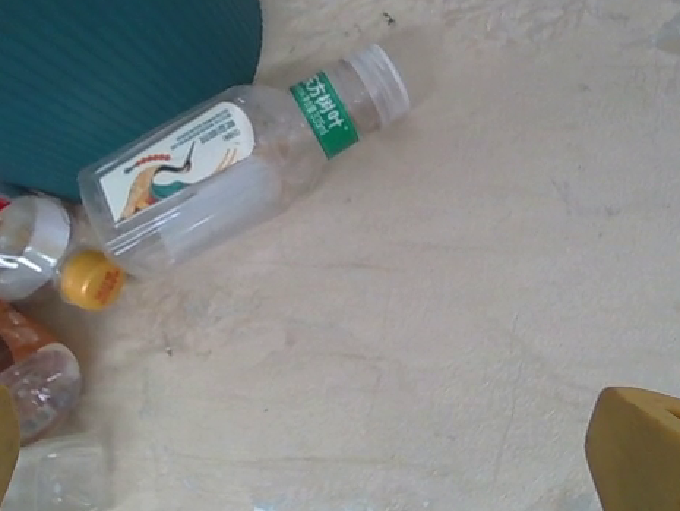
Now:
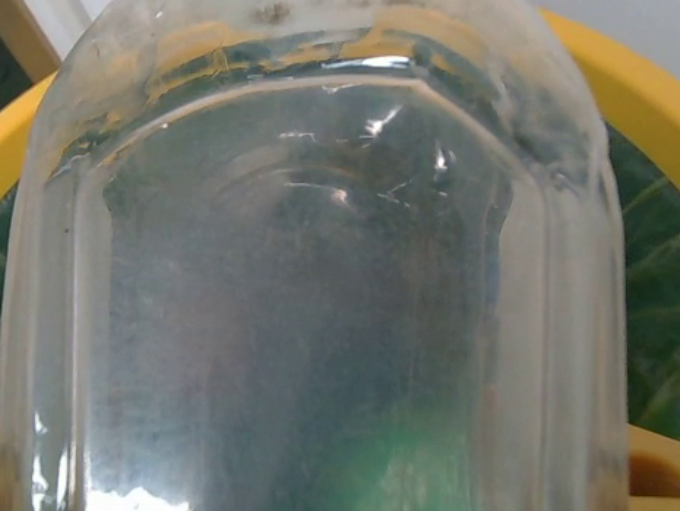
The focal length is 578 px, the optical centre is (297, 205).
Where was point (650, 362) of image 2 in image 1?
out of view
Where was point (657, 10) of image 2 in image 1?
out of view
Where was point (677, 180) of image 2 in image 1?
out of view
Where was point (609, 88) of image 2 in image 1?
out of view
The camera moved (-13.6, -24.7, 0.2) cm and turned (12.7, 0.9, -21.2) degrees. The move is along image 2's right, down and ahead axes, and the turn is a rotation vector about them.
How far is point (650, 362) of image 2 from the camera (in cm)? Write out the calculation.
Same point in image 1: out of view, so can't triangulate
Estimated depth ≈ 17.9 cm
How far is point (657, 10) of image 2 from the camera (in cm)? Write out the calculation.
Same point in image 1: out of view, so can't triangulate
Estimated depth ≈ 39.3 cm
